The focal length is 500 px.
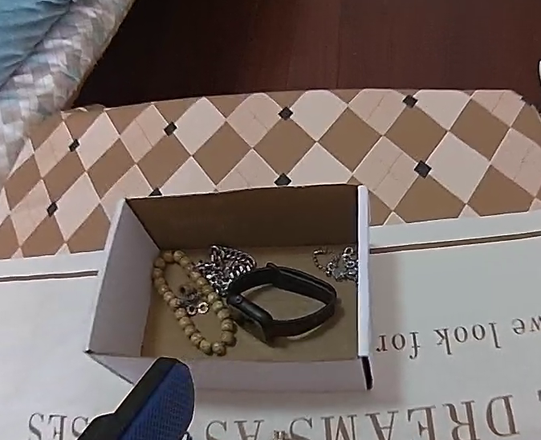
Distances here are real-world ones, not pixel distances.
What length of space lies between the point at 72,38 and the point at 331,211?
556 millimetres

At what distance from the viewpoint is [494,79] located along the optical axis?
3.563 ft

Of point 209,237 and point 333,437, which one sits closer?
point 333,437

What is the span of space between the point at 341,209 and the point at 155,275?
0.16 m

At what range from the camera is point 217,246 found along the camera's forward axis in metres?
0.39

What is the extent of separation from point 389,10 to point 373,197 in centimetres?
111.4

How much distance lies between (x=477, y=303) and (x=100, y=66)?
137.9cm

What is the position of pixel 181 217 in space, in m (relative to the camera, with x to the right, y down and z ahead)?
(-0.068, -0.002, 0.371)

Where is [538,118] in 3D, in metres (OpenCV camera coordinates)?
(0.254, -0.101, 0.420)

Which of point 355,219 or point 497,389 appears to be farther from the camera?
point 355,219

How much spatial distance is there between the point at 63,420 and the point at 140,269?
0.454ft

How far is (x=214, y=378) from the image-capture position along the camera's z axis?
1.004 feet

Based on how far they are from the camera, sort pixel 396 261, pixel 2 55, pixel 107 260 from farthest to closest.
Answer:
pixel 2 55 > pixel 396 261 > pixel 107 260

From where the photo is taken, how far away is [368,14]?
4.309 ft

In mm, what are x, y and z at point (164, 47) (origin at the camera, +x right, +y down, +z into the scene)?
(-337, -502, 1400)

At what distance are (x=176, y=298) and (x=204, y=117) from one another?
202 millimetres

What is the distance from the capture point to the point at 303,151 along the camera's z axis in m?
0.45

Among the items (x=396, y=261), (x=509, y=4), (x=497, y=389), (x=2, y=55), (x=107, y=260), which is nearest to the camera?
(x=497, y=389)

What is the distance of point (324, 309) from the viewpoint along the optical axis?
33.6 centimetres

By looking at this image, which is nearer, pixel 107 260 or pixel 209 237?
pixel 107 260

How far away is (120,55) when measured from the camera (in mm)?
1427

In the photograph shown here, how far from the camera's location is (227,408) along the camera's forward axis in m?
0.33

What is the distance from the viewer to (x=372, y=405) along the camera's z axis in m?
0.31
